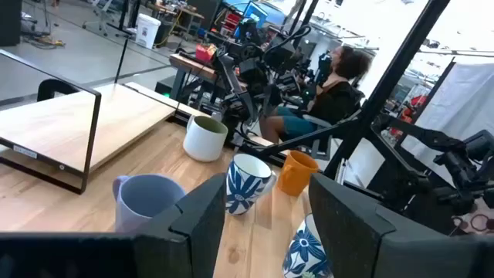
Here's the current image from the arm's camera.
| camera depth of the blue-flowered mug @ (251,177) (mm) | 438 |
| the white mug @ (201,139) width (real) (mm) | 96 |
| the blue-grey mug @ (147,193) depth estimate (mm) | 367 |
